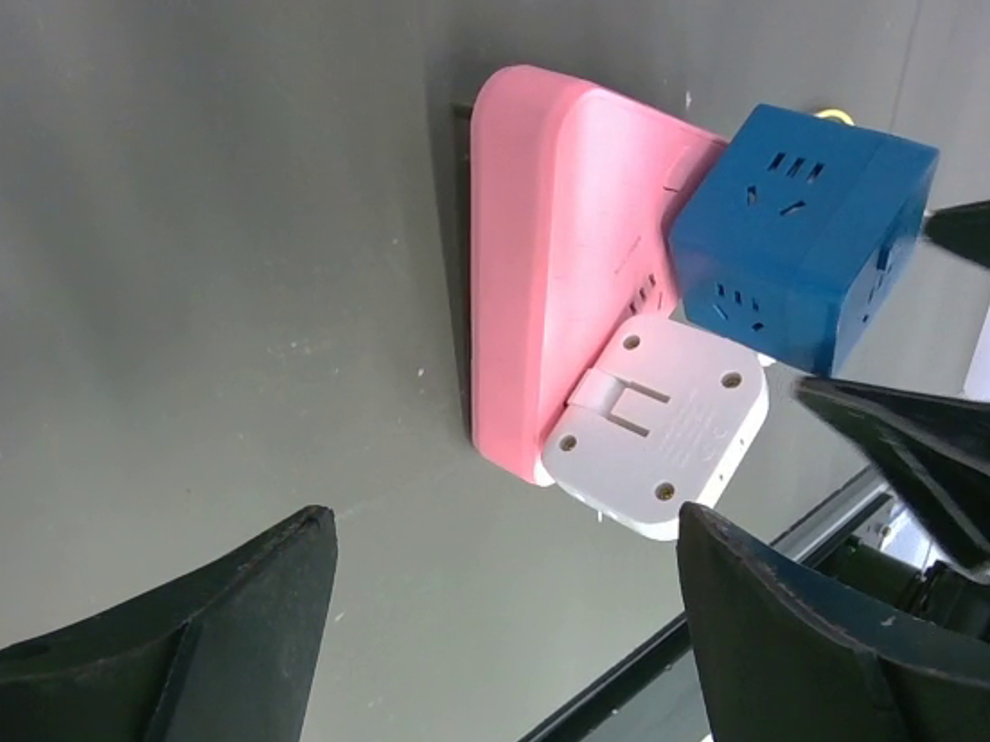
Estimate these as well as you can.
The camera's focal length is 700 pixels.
Tell me whether the jaws would still fall short of the blue cube socket at [791, 241] once pushed 20 cm along their axis. Yes or no? no
Tell me whether the jaws would still fall short of the pink triangular socket strip at [584, 175] once pushed 5 cm along their axis. Yes or no? yes
Could you work out how far sideways the hand needs to shift to line up with the blue cube socket at [791, 241]? right by 8.6 cm
How far must I translate sideways so my jaws align with the pink triangular socket strip at [584, 175]? right by 2.1 cm
